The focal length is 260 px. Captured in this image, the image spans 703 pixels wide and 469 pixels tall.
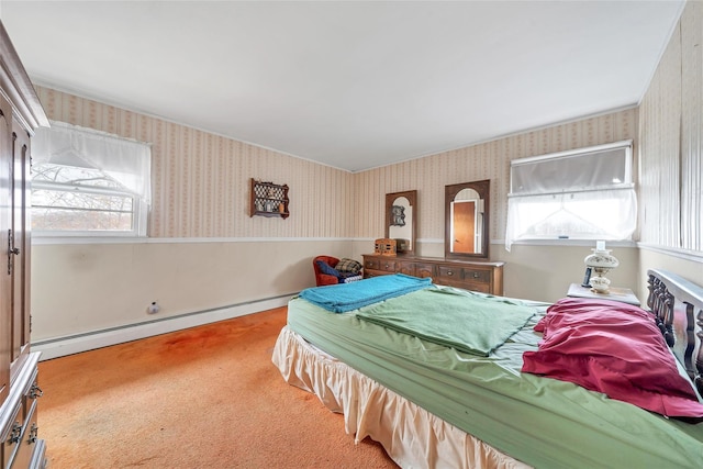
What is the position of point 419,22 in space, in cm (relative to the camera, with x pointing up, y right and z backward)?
(133, 43, -162)

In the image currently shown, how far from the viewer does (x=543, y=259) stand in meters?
3.10

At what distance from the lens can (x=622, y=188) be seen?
8.67 ft

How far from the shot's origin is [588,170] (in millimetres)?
2824

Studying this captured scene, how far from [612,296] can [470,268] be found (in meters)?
1.32

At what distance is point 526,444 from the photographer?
93 cm

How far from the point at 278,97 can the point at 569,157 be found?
3238mm

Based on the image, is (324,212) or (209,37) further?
(324,212)

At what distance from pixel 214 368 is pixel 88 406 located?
0.78 meters

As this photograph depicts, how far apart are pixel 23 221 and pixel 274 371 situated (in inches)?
71.5

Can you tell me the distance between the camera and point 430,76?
217 centimetres

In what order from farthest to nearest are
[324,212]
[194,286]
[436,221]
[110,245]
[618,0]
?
1. [324,212]
2. [436,221]
3. [194,286]
4. [110,245]
5. [618,0]

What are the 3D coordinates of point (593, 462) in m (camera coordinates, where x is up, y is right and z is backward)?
(-0.70, 0.75, -0.80)

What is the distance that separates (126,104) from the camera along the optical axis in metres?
2.71

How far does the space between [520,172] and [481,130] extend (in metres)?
0.72

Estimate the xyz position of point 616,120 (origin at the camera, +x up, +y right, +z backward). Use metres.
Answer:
(1.19, 2.76, -2.69)

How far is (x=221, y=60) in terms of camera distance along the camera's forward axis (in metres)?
1.99

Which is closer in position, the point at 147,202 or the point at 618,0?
the point at 618,0

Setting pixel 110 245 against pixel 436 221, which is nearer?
pixel 110 245

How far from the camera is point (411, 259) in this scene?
151 inches

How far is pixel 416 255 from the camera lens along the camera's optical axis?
4230 mm

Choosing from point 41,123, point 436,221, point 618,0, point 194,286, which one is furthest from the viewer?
point 436,221

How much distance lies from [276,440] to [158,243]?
2.61m
